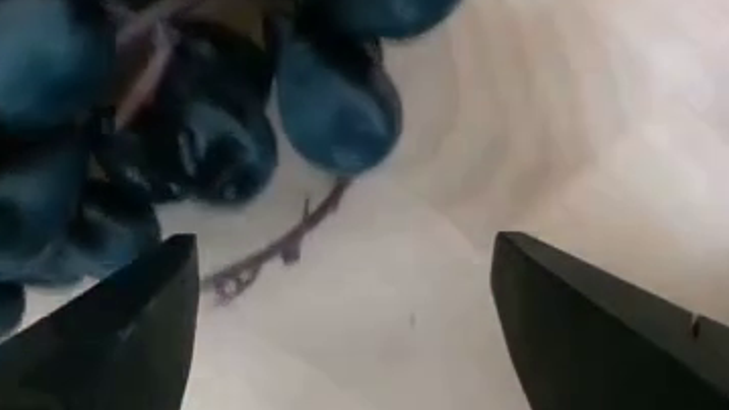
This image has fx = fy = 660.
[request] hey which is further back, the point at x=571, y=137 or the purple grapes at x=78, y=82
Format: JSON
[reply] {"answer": "point at x=571, y=137"}
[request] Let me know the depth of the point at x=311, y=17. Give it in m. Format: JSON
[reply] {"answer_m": 0.099}
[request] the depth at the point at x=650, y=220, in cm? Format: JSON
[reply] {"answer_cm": 15.0}
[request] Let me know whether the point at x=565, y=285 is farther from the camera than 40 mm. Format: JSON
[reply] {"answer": true}
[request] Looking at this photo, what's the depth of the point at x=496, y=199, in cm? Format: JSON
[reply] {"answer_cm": 14.2}
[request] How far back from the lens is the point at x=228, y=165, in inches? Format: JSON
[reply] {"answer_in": 4.1}
